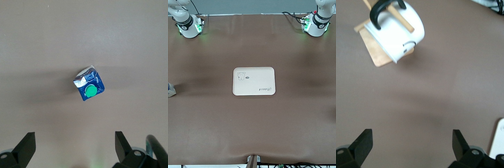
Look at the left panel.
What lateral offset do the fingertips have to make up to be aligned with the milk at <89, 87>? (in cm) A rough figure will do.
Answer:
3 cm to the right to line up with the milk at <89, 87>.
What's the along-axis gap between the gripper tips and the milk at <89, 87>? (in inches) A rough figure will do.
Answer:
8 in along the approach axis.
